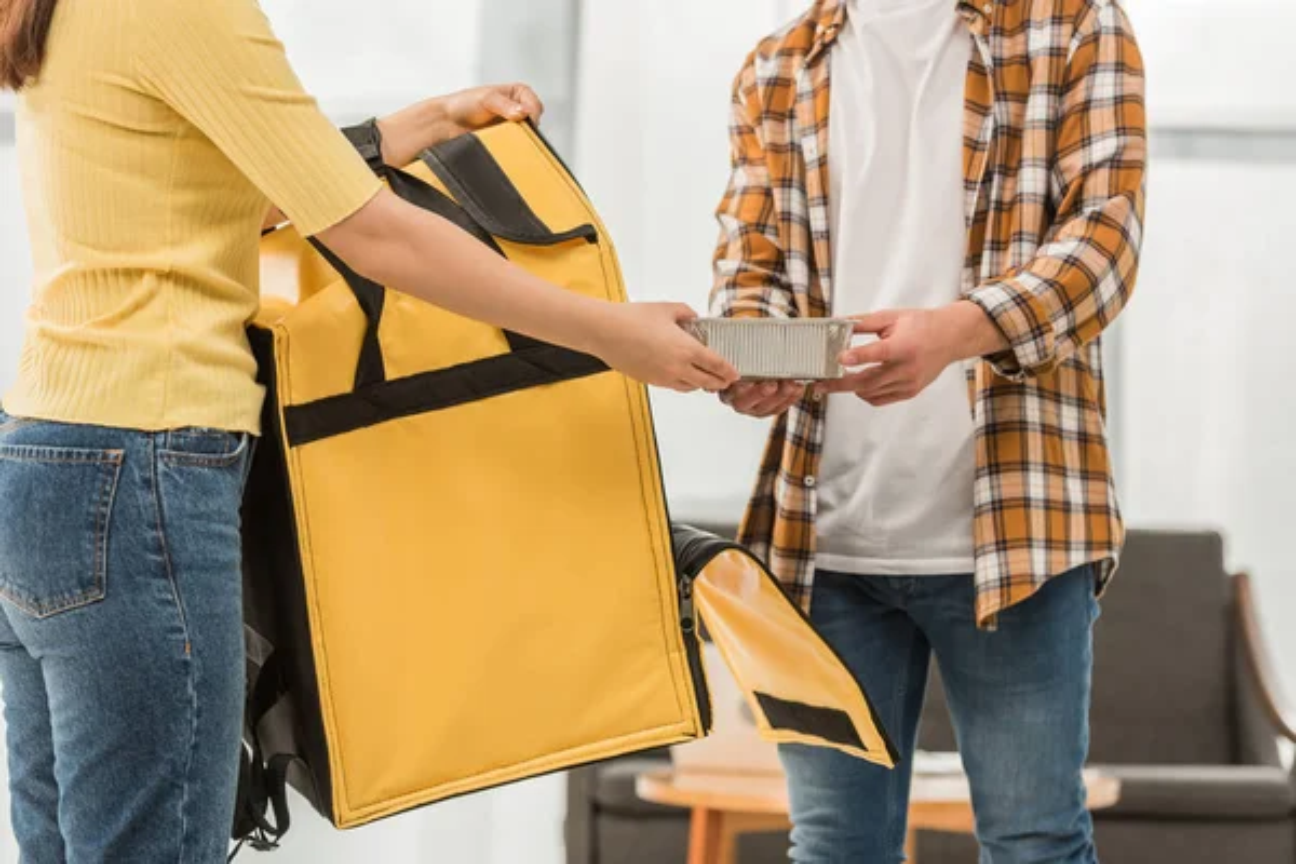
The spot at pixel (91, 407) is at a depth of 2.02m.
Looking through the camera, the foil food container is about 2.31m away.
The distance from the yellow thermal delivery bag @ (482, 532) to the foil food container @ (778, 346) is 0.35m.
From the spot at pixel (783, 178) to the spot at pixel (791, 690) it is 0.61m.
